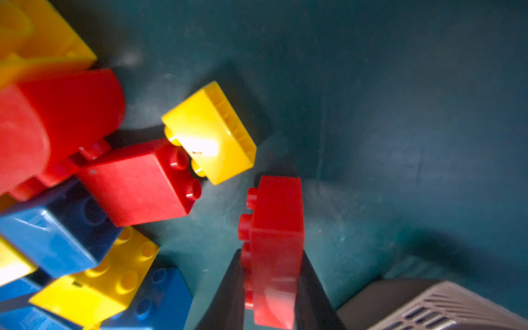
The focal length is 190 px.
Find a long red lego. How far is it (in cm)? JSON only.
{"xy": [59, 115], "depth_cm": 5.8}
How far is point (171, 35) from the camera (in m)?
0.069
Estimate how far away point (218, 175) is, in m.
0.077
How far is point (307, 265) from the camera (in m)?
0.078
